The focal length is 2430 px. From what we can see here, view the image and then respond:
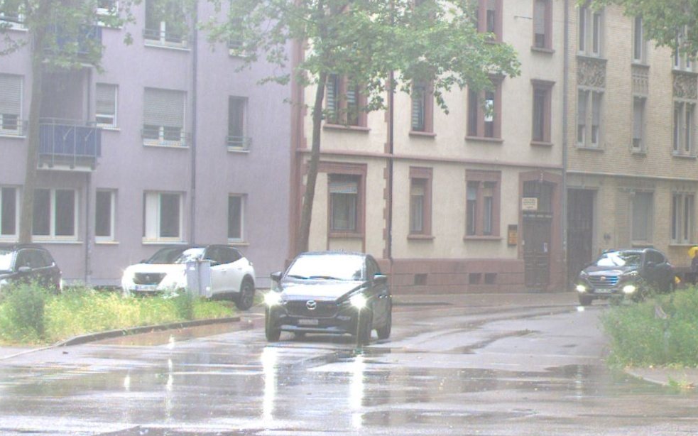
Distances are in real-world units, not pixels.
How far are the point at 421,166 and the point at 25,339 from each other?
143 feet

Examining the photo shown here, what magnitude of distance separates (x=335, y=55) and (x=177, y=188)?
6702 millimetres

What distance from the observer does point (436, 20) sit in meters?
64.6

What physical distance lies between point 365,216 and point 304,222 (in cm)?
411

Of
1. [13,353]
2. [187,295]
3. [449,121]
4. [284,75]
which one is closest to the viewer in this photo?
[13,353]

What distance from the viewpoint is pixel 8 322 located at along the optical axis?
36.0m

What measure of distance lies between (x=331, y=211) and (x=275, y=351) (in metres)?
33.9

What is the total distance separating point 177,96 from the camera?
6801cm

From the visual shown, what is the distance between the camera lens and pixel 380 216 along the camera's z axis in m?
76.3

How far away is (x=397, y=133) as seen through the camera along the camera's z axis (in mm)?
76700

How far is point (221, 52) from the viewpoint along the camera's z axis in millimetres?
69548

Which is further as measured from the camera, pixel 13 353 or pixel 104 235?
pixel 104 235

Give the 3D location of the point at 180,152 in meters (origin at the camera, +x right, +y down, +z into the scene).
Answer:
(-4.67, -1.81, 68.08)

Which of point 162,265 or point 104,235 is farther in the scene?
point 104,235

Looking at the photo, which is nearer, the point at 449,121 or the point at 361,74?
the point at 361,74

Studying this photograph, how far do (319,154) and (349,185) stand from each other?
1.86m

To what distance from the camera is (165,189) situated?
67.6 metres

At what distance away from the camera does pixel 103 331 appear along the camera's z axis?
37.3 metres

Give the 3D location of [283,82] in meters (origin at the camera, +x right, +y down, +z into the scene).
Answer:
(-1.92, -3.97, 71.99)

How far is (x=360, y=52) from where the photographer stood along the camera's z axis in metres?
64.5

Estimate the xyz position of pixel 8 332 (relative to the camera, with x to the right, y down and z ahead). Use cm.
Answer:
(-495, 166, 3566)

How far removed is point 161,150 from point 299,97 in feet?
21.9

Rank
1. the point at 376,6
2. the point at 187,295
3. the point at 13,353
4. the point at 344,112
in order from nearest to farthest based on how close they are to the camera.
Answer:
the point at 13,353 → the point at 187,295 → the point at 376,6 → the point at 344,112
